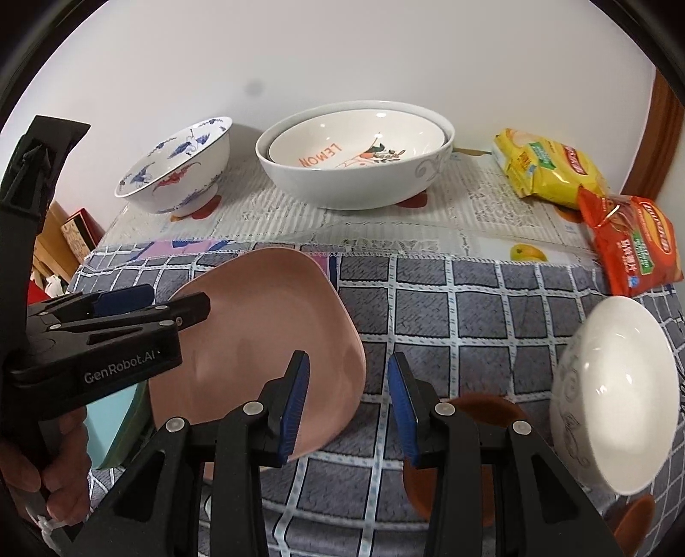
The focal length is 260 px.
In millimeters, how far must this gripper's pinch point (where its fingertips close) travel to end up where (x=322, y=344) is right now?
34

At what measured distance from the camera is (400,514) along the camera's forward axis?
10.3cm

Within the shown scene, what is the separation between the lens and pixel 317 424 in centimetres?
13.3

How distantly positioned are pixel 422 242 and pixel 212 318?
17.1cm

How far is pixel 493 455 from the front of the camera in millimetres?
61

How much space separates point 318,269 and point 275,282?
0.122ft

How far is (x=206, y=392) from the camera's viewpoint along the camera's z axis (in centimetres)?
15.2

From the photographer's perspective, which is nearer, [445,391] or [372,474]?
[372,474]

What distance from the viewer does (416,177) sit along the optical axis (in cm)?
18.4

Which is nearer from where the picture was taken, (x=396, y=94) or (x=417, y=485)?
(x=417, y=485)

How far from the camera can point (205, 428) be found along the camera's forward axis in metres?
0.07

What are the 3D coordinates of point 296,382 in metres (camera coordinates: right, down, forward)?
(-0.019, 0.033, 0.091)

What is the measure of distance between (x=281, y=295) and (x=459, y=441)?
146mm

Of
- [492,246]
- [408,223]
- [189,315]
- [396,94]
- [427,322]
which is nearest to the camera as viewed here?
[189,315]

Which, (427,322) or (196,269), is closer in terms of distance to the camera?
(427,322)

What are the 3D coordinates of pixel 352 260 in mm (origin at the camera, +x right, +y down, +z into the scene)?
(4, -24, 198)

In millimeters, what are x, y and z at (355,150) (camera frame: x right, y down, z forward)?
(9, -174, 292)

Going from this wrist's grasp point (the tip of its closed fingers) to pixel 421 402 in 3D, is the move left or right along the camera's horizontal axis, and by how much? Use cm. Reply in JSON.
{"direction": "right", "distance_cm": 2.3}

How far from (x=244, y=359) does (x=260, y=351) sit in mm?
13

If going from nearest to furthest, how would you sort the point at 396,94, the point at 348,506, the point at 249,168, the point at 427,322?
1. the point at 348,506
2. the point at 427,322
3. the point at 396,94
4. the point at 249,168

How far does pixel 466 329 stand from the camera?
16.2cm

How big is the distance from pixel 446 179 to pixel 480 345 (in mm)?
196

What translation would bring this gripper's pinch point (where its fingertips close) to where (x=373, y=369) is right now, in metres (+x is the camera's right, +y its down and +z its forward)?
(0.015, 0.011, 0.028)

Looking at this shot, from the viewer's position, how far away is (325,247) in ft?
0.67

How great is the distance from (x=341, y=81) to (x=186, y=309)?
320 mm

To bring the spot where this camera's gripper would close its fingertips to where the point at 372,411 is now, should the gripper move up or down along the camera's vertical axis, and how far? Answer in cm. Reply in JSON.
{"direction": "down", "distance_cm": 3.3}

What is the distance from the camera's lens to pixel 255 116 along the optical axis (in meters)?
0.30
